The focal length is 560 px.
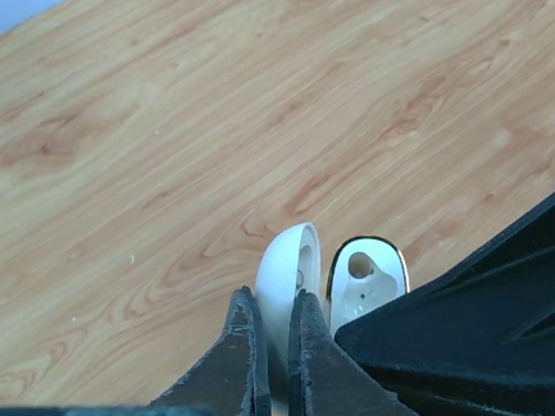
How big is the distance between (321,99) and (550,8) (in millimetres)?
271

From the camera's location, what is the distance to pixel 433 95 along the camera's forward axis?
52.9 cm

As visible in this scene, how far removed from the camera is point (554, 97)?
52.6 cm

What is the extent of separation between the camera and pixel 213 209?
1.557 feet

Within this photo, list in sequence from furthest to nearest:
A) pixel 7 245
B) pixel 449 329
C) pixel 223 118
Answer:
pixel 223 118
pixel 7 245
pixel 449 329

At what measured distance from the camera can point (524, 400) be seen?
0.095 meters

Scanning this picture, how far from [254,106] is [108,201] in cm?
15.9

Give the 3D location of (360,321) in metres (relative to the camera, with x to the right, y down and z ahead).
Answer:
(0.019, 0.027, 0.127)

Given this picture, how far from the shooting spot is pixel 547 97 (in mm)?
526

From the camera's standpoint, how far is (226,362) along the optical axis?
0.322 feet

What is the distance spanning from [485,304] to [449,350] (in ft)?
0.048

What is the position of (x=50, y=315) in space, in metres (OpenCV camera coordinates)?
(-0.177, 0.084, 0.431)

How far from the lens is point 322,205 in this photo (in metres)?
0.474

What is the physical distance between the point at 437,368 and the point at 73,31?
0.564 metres

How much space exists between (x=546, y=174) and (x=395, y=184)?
13.5cm

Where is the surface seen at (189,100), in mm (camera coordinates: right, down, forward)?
(-83, -101, 530)

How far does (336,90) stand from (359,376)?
0.464 metres

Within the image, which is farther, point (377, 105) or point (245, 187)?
point (377, 105)

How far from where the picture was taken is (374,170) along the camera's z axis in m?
0.490

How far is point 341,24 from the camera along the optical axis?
57.4 cm

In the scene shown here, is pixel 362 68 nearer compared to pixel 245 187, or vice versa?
pixel 245 187

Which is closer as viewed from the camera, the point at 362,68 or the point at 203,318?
the point at 203,318

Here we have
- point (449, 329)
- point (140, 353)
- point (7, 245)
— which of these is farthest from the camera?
point (7, 245)
